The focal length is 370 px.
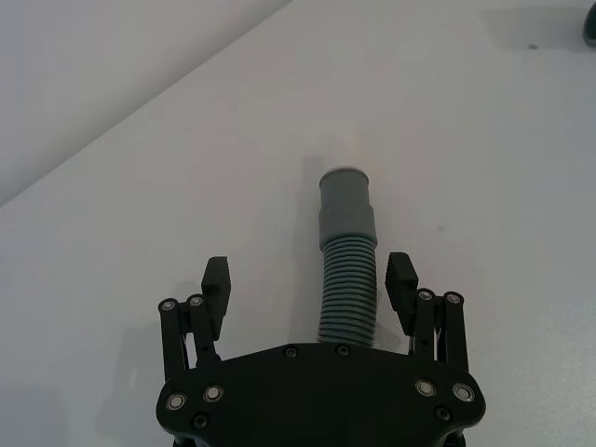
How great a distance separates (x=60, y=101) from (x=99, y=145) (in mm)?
43

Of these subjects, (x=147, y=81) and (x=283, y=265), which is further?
(x=147, y=81)

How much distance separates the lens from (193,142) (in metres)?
0.23

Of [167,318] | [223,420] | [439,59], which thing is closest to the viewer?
[223,420]

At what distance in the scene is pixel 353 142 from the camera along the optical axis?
0.707ft

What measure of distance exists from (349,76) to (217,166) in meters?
0.11

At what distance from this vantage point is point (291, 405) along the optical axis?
0.320 ft

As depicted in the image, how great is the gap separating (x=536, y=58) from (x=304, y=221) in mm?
214

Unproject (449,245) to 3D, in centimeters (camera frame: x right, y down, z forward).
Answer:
(7.5, 1.0, 18.0)

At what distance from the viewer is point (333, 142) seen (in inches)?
8.59

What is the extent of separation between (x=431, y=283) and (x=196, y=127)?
6.58 inches

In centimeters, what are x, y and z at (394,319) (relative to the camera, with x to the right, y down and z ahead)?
(4.6, 4.5, 17.2)

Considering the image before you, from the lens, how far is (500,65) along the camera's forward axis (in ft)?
0.83

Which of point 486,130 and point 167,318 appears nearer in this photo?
point 167,318

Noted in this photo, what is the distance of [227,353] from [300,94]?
164 millimetres

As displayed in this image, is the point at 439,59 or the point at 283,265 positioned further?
the point at 439,59

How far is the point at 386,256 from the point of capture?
0.582 ft

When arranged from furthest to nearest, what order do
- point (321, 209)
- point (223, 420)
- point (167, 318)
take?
point (321, 209) > point (167, 318) > point (223, 420)

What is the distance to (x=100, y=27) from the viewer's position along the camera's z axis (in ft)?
0.77

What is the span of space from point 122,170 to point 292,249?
11.8 cm

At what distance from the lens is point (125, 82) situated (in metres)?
0.27

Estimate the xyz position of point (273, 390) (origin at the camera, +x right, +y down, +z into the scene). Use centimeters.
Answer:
(-0.7, 4.6, 10.1)

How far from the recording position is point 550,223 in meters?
0.19
